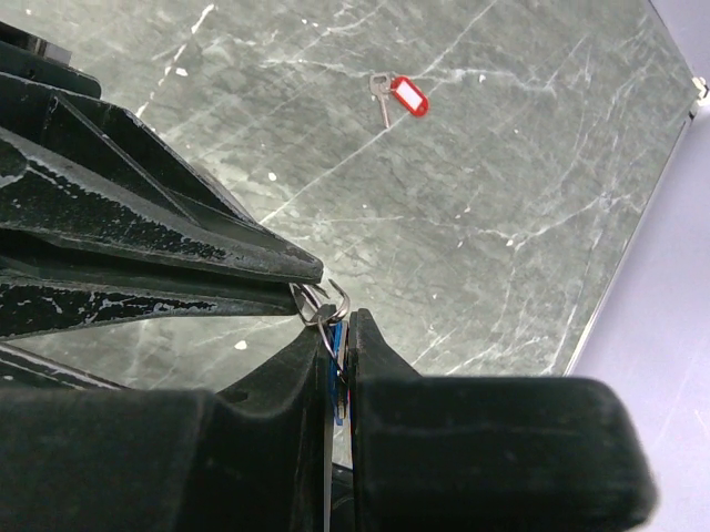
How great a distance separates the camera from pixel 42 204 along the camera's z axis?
0.078 m

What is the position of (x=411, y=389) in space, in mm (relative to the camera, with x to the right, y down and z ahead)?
(4, 10, 34)

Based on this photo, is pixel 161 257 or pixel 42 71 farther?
pixel 42 71

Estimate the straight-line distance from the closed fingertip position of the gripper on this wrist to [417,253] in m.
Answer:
0.336

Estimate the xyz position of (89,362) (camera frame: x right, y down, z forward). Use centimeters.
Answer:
(-22.6, 8.3, 35.6)

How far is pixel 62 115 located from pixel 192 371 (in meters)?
0.317

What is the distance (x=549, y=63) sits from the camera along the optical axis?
0.527 metres

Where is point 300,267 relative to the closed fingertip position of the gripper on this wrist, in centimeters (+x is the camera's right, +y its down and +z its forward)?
(-1.5, -1.5, -2.7)

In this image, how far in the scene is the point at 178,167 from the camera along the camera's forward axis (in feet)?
0.418

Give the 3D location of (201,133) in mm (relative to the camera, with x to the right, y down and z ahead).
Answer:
(-138, -111, 371)

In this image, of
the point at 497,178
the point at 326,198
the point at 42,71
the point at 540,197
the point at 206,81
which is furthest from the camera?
the point at 540,197

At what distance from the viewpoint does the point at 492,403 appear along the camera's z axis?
33mm

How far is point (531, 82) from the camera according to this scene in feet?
1.700

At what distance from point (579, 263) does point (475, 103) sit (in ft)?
0.879

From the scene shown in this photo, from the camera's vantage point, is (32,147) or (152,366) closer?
(32,147)

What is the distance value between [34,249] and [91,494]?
0.247ft

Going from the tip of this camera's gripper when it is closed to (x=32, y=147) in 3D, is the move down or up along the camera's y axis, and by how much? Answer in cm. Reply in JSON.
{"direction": "up", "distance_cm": 3.7}

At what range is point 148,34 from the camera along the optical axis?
0.346 metres

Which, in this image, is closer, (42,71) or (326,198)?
(42,71)

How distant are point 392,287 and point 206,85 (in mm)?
262

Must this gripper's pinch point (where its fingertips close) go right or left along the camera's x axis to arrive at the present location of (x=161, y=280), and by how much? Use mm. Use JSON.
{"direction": "left", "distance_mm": 44}

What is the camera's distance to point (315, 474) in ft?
0.216

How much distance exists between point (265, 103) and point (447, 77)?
202 millimetres

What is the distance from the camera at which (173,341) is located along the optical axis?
38.2 cm

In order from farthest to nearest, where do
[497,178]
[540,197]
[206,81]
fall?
[540,197], [497,178], [206,81]

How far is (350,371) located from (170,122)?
1.120 ft

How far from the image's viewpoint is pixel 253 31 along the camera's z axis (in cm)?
37.9
